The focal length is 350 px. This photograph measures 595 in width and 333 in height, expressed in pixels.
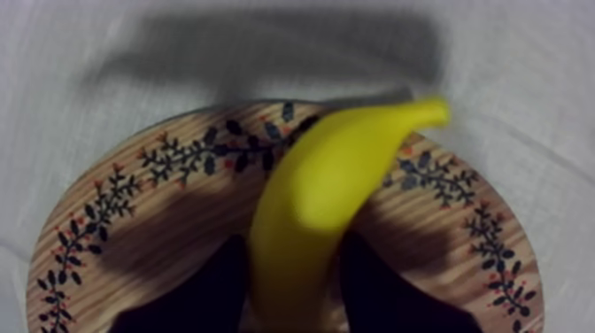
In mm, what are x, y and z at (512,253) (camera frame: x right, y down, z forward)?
(101, 43, 145)

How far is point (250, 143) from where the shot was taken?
13.5 cm

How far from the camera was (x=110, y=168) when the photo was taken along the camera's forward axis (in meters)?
0.132

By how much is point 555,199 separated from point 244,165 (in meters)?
0.169

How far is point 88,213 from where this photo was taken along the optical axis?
13.4 centimetres

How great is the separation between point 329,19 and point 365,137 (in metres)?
0.065

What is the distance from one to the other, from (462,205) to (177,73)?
14.0 centimetres

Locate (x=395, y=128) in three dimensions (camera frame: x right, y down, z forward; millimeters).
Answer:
(31, -14, 120)

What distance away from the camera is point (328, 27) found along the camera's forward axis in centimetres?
14.5

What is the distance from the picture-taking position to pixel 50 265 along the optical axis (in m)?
0.134

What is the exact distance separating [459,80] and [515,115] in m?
0.038

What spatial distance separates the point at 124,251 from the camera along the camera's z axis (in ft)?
0.456

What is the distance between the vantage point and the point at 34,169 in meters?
0.140

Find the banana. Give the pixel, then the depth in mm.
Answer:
[305, 204], 114 mm

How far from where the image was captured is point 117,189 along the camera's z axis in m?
0.134
